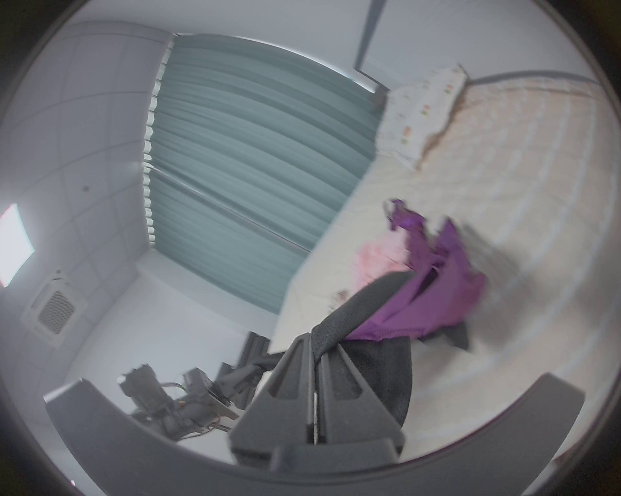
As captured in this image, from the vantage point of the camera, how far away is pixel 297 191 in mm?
1640

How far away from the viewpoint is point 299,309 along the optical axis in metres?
1.100

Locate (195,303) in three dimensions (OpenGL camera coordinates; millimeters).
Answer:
(-1911, -910, -2388)

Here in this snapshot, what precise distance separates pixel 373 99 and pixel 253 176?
131.6cm

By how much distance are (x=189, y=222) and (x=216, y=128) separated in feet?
4.368

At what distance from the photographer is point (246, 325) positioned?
2574mm

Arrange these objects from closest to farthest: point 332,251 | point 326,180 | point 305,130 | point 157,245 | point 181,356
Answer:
point 332,251 → point 305,130 → point 326,180 → point 181,356 → point 157,245

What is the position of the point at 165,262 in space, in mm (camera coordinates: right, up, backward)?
(-2642, -253, -2467)

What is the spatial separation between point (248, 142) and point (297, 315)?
1.592 meters

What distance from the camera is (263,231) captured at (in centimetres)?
196.4

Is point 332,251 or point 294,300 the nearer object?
point 332,251

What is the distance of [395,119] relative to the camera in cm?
67.0

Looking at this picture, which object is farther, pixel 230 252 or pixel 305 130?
pixel 230 252

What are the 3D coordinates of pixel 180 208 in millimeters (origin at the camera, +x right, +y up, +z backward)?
(-1779, 551, -1917)

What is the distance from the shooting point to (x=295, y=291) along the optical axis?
148.1 cm

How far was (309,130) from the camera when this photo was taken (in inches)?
51.06

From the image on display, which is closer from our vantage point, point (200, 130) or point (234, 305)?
point (200, 130)

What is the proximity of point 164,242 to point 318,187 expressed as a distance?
2747mm

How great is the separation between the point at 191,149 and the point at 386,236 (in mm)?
2121

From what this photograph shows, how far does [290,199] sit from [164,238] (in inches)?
93.06

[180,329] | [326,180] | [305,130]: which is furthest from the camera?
[180,329]

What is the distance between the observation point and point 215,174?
161.0 cm

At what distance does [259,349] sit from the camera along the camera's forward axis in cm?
238.0
